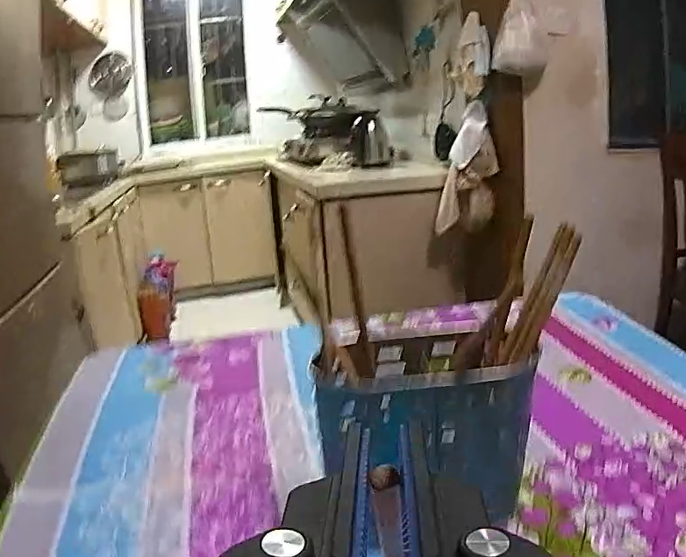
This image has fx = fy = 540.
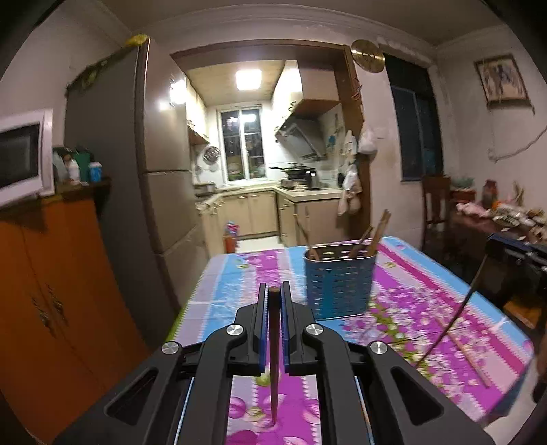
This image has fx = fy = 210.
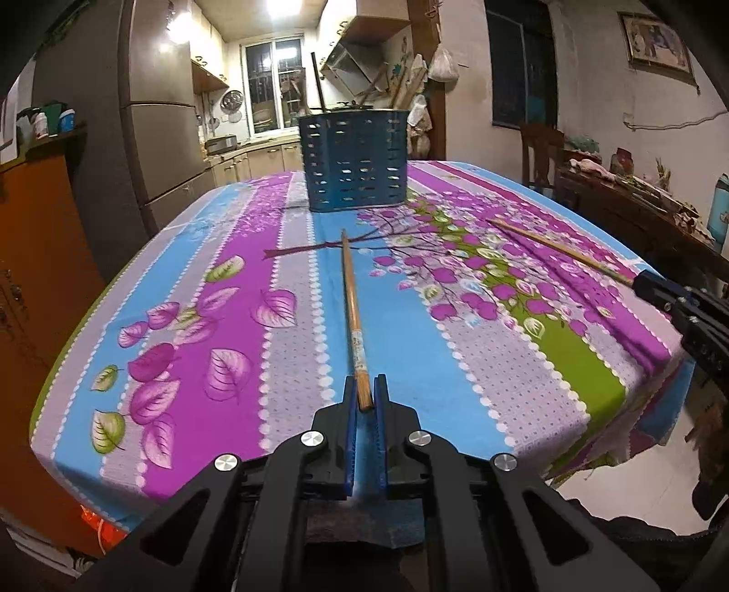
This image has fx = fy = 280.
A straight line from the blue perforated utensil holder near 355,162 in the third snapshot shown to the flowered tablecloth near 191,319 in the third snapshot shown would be 0.28 metres long.
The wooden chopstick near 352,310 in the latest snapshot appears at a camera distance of 0.18 metres.
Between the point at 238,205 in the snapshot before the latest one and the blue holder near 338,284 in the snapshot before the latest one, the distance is 2.90 metres.
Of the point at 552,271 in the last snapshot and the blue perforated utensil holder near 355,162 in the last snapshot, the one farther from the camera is the blue perforated utensil holder near 355,162 in the last snapshot.
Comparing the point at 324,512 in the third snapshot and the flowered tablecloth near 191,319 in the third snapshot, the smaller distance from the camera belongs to the point at 324,512 in the third snapshot.
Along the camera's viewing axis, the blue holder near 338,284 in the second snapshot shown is 0.39 metres out.
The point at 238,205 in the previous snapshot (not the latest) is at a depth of 3.17 metres.
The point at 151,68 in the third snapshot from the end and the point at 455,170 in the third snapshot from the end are 2.50 metres apart.
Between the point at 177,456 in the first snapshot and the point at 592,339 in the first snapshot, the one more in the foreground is the point at 177,456 in the first snapshot.
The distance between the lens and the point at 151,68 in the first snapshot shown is 3.24 metres.
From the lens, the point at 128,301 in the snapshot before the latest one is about 0.86 metres away.
